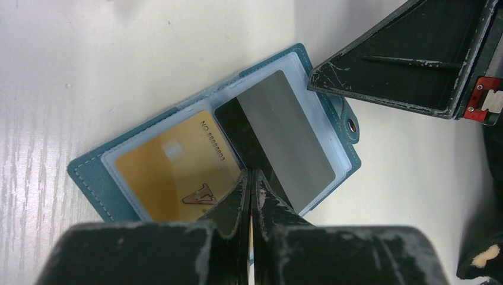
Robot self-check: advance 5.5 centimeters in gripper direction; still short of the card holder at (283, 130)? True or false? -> false
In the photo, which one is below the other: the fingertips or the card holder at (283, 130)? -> the fingertips
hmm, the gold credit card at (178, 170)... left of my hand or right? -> left
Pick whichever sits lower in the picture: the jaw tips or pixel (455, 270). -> pixel (455, 270)
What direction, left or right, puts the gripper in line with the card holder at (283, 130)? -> right
